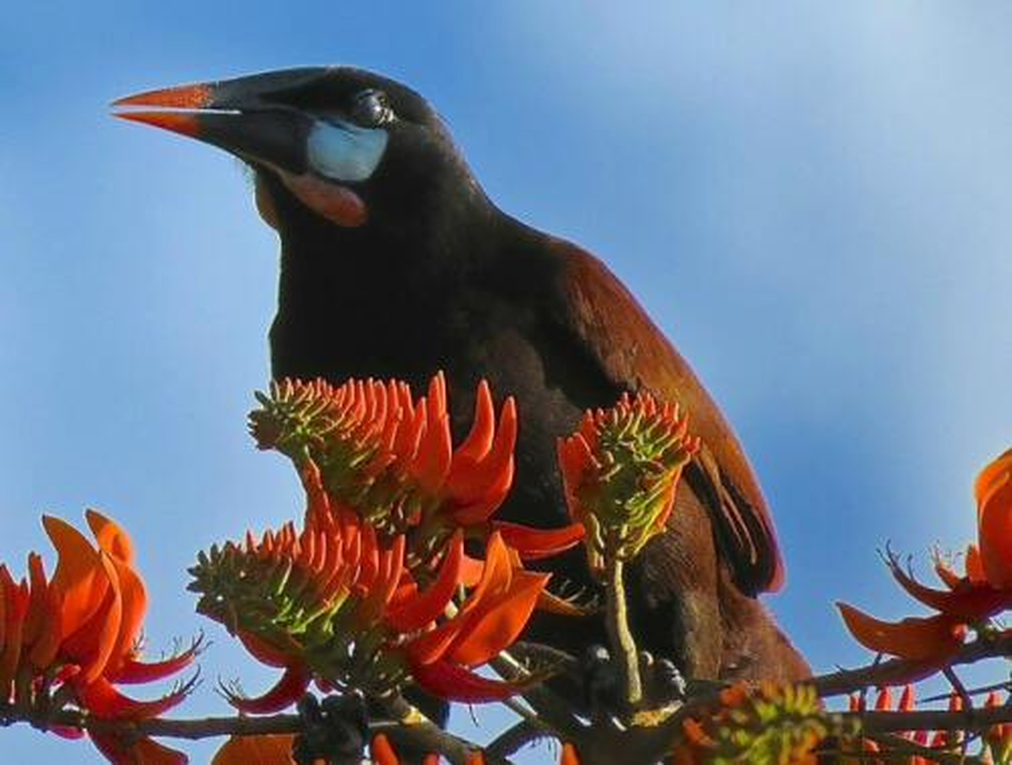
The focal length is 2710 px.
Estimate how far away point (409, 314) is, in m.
0.75
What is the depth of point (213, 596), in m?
0.44
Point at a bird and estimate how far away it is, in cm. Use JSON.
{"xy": [484, 322], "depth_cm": 74.6}
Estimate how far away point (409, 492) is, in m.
0.47
